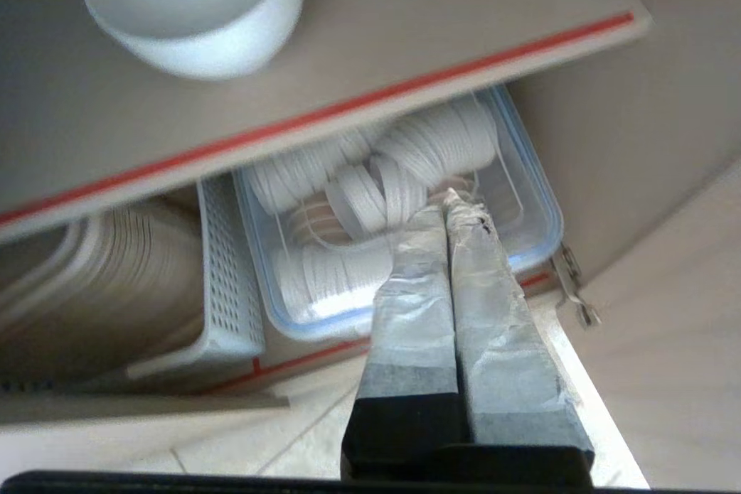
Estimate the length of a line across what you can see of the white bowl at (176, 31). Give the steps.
True size ≈ 9.4 cm
Edges: (104, 31), (291, 31)
Size in pixels = 291 − 104 = 187 px
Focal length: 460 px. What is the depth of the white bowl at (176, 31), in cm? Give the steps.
Distance from the camera = focal length × true size ÷ size in pixels = 460 × 9.4 ÷ 187 = 23.1 cm
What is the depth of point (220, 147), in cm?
27.6
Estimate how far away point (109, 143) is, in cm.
28.1
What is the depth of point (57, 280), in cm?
35.6
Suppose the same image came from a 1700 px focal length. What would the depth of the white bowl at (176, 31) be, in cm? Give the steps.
Distance from the camera = focal length × true size ÷ size in pixels = 1700 × 9.4 ÷ 187 = 85.5 cm
